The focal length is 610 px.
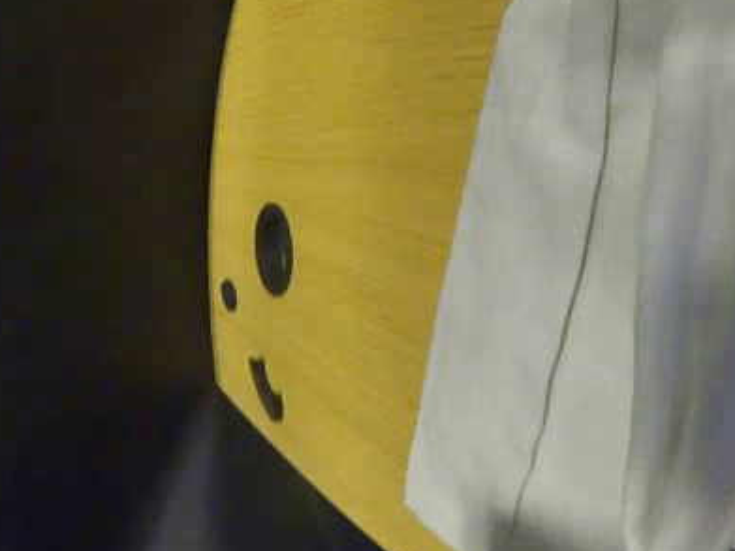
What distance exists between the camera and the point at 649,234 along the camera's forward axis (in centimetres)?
12.2

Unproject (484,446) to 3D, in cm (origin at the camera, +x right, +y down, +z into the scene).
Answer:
(3.6, 6.4, 18.8)

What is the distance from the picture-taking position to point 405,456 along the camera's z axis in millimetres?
241

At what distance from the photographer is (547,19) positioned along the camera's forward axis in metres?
0.151

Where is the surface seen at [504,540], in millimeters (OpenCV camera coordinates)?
(41, 101, 181)

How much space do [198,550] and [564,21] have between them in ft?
1.669

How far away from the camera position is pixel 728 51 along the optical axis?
104mm

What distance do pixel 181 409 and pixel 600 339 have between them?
1.393 feet

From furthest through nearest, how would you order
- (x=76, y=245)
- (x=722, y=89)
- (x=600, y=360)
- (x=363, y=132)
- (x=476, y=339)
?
1. (x=76, y=245)
2. (x=363, y=132)
3. (x=476, y=339)
4. (x=600, y=360)
5. (x=722, y=89)

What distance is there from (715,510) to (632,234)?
0.078 meters

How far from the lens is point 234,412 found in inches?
20.31

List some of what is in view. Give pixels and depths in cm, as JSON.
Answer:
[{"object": "wooden table", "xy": [348, 98], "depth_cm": 26.7}]

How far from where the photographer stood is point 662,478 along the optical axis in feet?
0.392

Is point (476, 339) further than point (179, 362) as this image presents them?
No

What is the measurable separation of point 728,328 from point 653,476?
1.81 inches

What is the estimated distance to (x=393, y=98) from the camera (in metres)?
0.233

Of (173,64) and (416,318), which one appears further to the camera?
(173,64)

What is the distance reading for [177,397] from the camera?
1.587 ft
